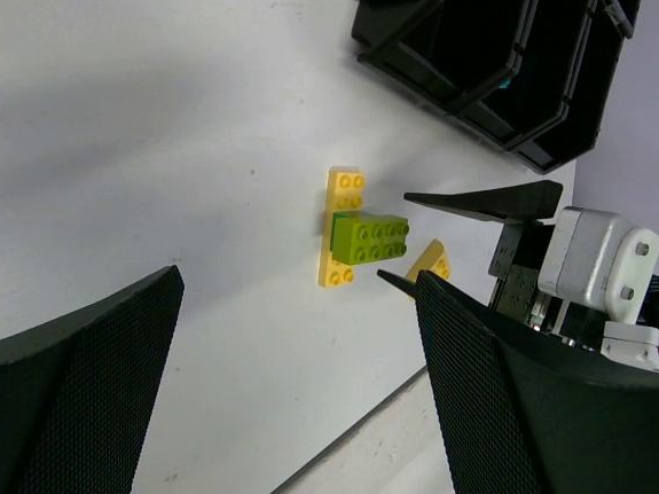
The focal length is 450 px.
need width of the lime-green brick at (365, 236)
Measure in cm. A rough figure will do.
4 centimeters.
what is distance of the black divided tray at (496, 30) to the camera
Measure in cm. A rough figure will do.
37 centimeters.
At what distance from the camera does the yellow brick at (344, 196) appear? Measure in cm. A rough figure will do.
36 centimeters.
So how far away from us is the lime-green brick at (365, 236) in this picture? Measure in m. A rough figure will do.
0.34 meters.
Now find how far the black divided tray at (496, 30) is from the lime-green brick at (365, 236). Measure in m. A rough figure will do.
0.21 meters.
